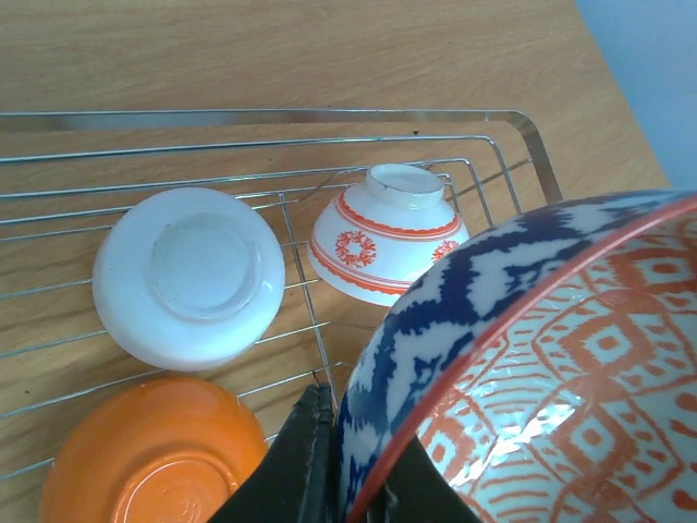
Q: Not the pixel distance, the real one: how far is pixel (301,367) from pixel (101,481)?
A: 151 millimetres
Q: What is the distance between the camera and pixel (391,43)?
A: 443 millimetres
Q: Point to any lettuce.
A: Lettuce not visible
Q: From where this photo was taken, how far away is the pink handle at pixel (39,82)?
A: No pink handle in this image
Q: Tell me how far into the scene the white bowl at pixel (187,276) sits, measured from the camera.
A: 218 millimetres
